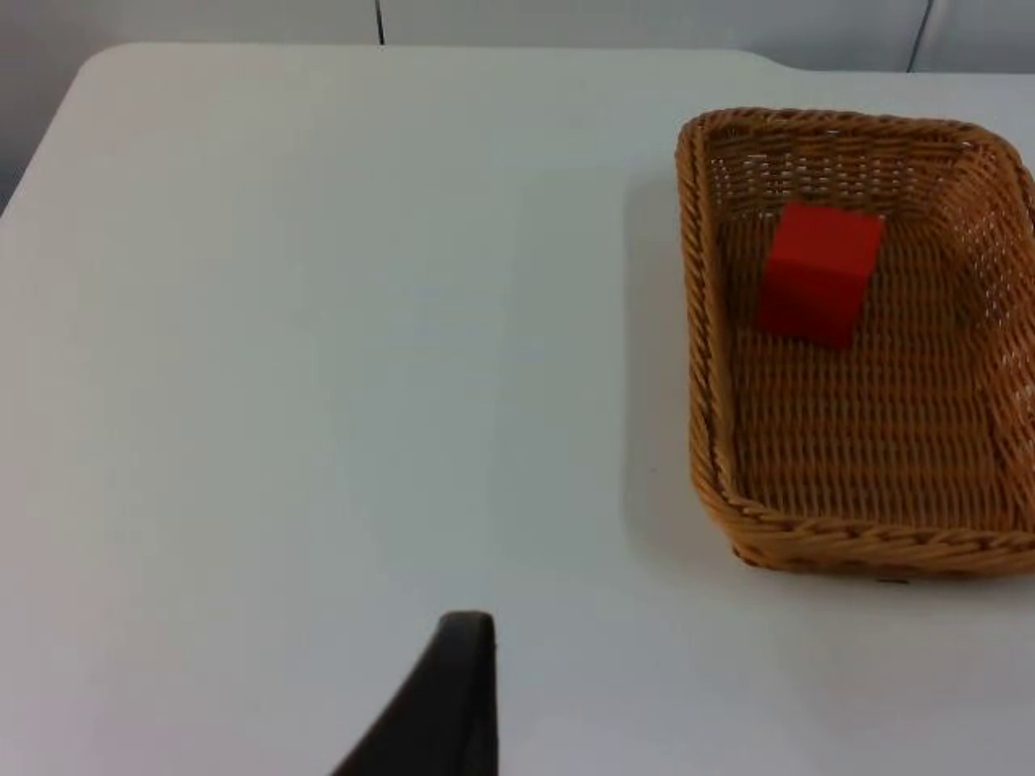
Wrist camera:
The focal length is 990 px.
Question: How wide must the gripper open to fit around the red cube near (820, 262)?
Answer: 4.8 centimeters

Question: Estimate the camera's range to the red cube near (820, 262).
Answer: 48.6 centimeters

